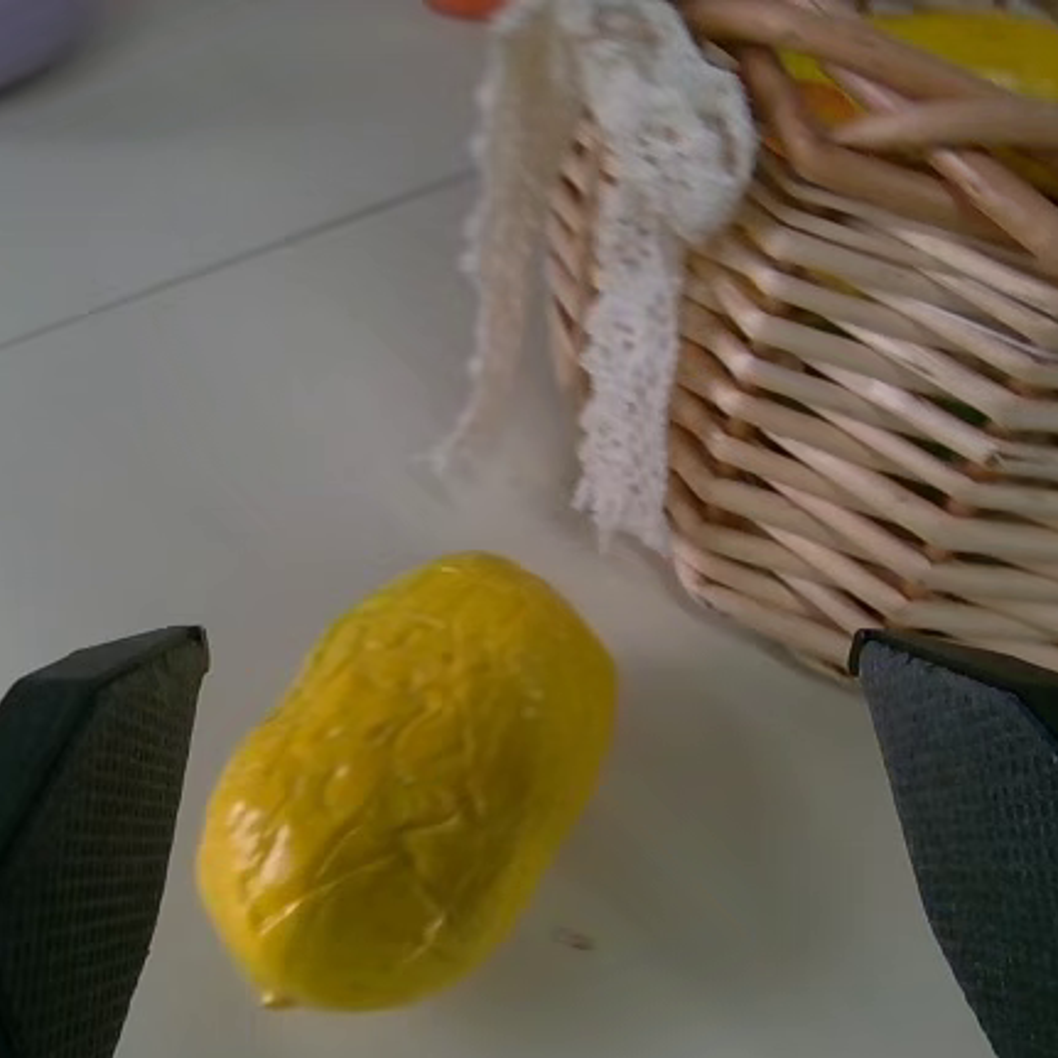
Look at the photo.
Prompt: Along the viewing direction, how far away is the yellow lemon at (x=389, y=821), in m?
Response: 0.128 m

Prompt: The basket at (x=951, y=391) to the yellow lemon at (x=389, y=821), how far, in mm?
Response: 95 mm

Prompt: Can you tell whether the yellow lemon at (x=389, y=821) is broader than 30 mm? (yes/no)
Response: yes

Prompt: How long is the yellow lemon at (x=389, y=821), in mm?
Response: 73 mm

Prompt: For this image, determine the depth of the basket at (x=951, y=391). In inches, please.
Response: 5.1 in

